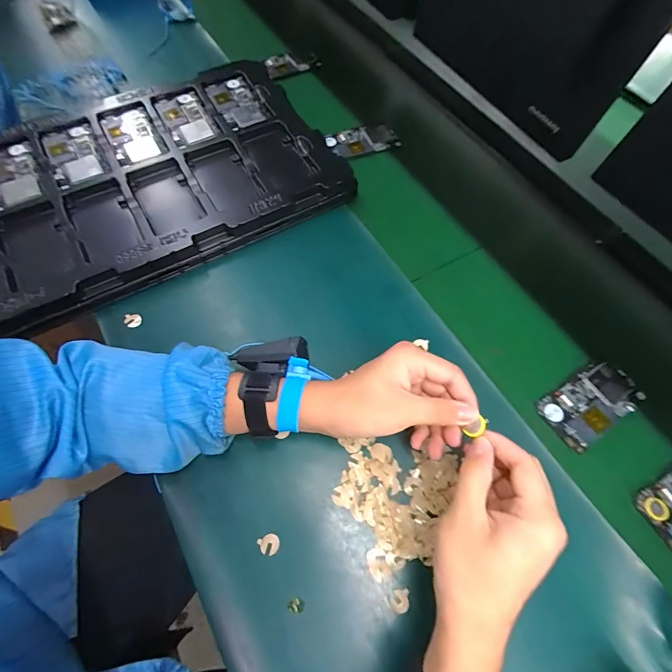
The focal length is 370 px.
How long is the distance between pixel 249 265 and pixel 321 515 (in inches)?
13.14

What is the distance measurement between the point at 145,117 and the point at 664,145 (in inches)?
26.76

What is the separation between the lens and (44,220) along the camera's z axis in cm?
46.8

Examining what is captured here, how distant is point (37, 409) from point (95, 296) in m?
0.175

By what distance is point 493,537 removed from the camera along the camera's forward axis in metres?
0.253

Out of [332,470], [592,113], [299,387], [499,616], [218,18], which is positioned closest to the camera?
[499,616]

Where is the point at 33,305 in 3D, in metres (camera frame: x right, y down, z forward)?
(-0.332, -0.033, 0.403)

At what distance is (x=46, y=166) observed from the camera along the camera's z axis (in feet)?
1.626

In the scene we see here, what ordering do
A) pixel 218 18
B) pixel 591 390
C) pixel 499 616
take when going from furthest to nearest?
1. pixel 218 18
2. pixel 591 390
3. pixel 499 616

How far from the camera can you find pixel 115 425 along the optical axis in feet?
1.068

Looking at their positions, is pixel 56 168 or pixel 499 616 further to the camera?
pixel 56 168

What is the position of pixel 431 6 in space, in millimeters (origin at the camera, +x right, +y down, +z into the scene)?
(165, -569, 633)

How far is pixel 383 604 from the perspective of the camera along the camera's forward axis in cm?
32.5

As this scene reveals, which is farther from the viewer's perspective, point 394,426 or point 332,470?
point 332,470

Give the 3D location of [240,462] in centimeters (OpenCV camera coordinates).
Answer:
(-9.7, 13.0, 37.5)

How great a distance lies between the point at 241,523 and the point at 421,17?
85.0 cm

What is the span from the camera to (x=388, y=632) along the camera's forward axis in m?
0.315

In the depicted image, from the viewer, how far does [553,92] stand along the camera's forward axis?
19.65 inches

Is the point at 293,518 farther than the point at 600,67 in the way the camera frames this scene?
No

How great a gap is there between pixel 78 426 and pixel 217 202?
310 millimetres

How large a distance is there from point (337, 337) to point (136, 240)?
1.028 feet

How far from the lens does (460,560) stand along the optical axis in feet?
0.843

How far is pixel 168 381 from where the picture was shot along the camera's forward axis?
1.043ft
